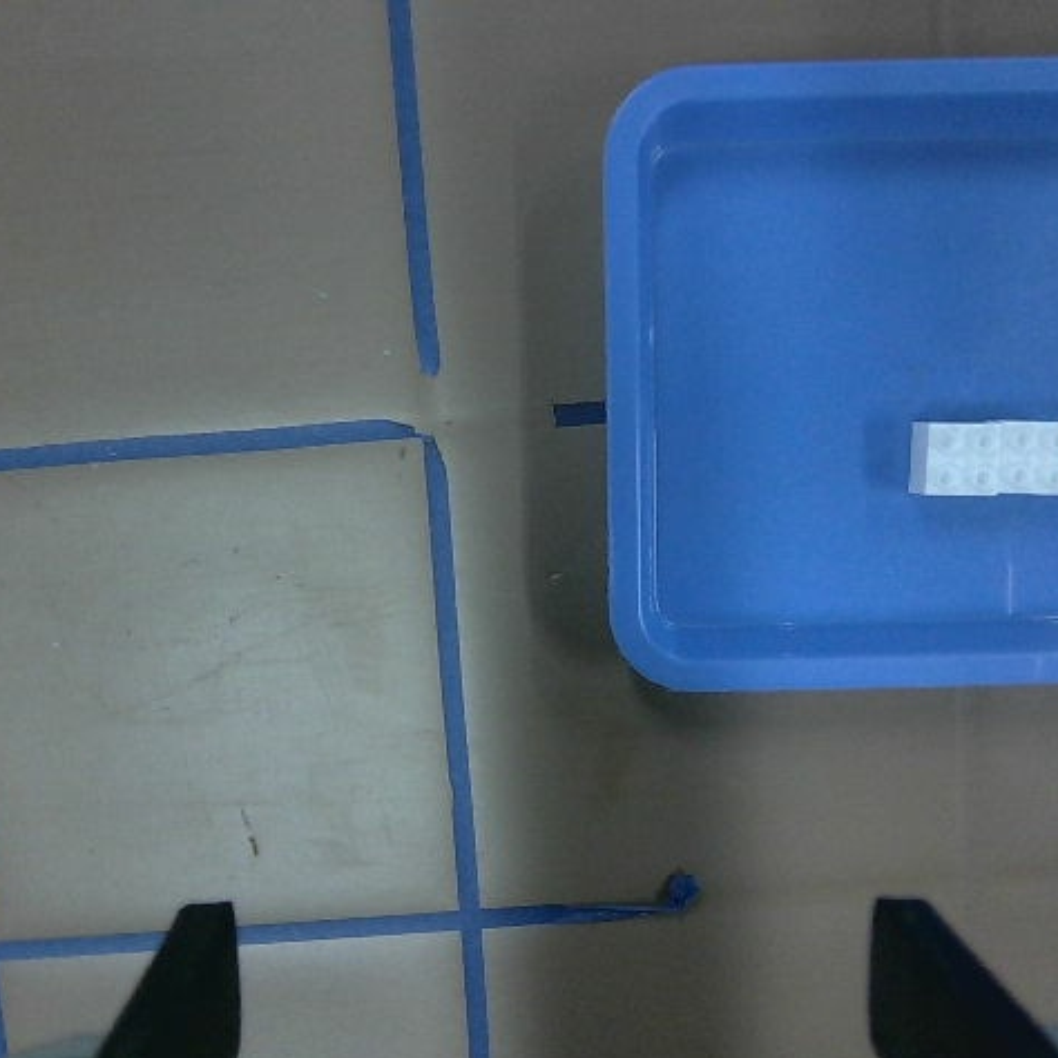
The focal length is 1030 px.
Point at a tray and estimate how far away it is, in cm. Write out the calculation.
Position in the image: (858, 251)
Edges: (894, 62), (903, 683)
Size in the image = √((903 - 894)² + (683 - 62)²) = 621 px
Physical size ≈ 26.2 cm
Depth = focal length · physical size / size in the image = 1030 · 26.2 / 621 = 43.5 cm
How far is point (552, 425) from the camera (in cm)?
47.6
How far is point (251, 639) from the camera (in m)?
0.489
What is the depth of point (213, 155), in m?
0.465
